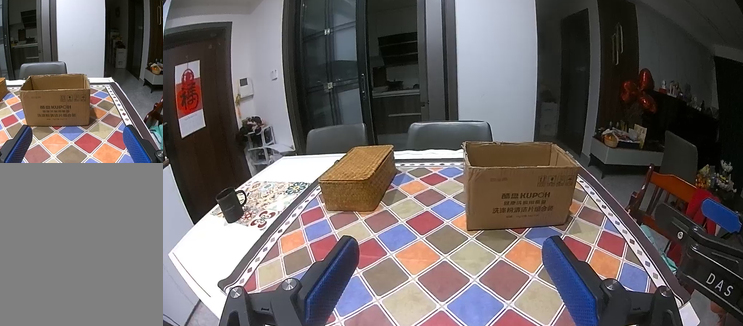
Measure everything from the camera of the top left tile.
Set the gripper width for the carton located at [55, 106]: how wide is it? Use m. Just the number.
0.226
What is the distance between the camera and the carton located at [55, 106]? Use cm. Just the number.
41.7
